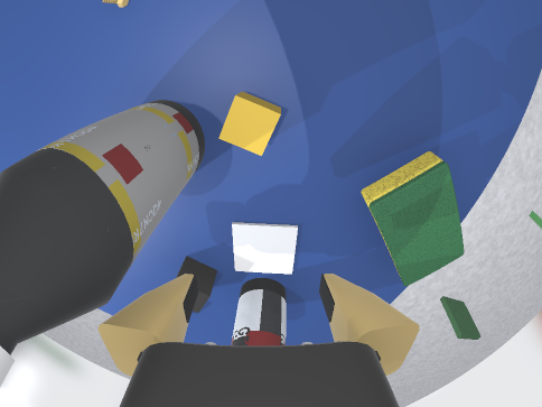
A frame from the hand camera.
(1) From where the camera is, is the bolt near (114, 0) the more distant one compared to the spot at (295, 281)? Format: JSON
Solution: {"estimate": false}
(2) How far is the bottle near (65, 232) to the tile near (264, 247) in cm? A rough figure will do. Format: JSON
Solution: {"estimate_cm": 17}
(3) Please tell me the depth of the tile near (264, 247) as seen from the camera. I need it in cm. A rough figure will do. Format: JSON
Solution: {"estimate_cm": 21}
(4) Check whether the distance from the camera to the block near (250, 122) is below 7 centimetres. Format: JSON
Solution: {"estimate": false}
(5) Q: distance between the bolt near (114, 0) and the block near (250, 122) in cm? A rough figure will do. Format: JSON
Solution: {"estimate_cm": 14}
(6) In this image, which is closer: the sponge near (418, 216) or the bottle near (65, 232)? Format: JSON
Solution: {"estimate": "bottle"}
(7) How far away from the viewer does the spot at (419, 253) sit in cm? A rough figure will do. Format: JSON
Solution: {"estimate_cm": 18}
